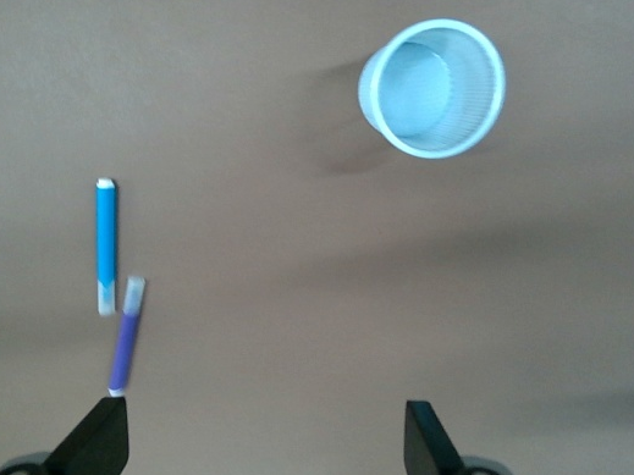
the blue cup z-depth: 16.1 inches.
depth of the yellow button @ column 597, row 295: Not found.
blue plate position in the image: Can't see any blue plate.
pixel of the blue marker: column 105, row 243
